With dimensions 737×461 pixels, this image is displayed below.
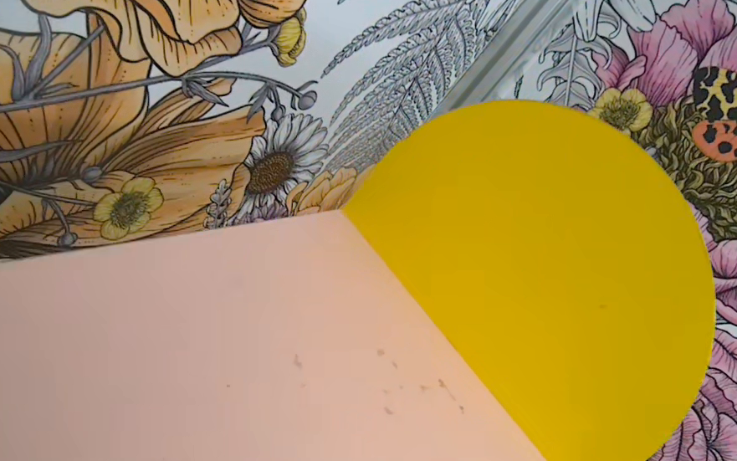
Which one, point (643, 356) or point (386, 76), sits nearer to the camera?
point (643, 356)

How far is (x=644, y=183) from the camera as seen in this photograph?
257 mm

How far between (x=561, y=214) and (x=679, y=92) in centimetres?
40.1

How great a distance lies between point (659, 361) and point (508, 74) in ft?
1.558

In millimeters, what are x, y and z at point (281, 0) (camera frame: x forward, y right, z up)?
(428, -61, 151)

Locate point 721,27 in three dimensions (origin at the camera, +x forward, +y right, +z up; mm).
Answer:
(566, 347, 183)

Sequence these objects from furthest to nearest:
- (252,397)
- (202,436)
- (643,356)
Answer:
(643,356), (252,397), (202,436)

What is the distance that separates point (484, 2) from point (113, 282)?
1.688 ft

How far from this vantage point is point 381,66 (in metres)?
0.561

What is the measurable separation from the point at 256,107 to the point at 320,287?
26.9cm

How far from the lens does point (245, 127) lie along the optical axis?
498 millimetres

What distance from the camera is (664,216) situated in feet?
0.831

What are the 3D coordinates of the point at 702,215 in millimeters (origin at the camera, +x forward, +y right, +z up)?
(572, 343, 12)

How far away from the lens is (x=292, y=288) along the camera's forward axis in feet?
0.786

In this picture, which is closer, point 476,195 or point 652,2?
point 476,195

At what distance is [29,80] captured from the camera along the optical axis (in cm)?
34.7

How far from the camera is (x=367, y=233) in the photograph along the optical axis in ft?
1.059

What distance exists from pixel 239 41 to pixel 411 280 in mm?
224

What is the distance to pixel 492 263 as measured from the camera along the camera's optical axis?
29.1cm

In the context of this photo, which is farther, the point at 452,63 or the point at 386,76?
the point at 452,63

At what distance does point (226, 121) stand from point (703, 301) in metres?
0.369

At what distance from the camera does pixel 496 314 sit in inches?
11.48

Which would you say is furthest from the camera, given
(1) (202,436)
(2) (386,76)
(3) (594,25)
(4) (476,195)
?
(3) (594,25)
